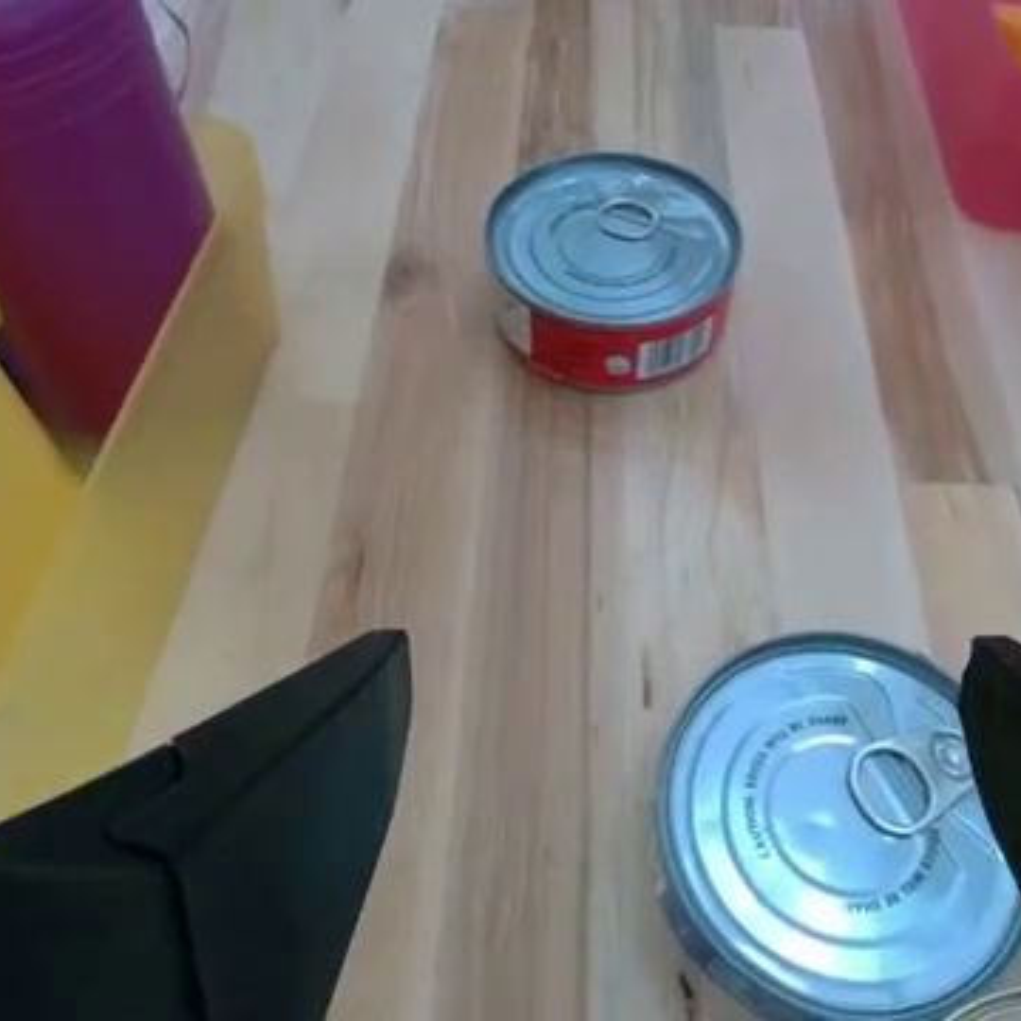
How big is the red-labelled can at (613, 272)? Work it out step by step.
Actual size ≈ 7.7 cm
Edges: (494, 272), (733, 272)
Size in the image = 733 - 494 = 239 px
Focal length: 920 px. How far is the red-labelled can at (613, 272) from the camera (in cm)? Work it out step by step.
Depth = focal length * actual size / size in the image = 920 * 7.7 / 239 = 29.6 cm
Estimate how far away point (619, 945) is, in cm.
21.4
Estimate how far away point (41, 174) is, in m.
0.212
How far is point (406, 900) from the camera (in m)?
0.217
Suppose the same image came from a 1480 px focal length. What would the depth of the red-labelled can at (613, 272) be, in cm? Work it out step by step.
Depth = focal length * actual size / size in the image = 1480 * 7.7 / 239 = 47.7 cm
